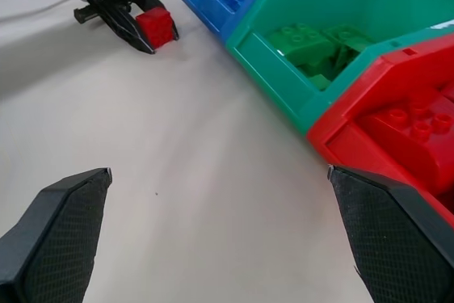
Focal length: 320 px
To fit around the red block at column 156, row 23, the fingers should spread 3.1cm.
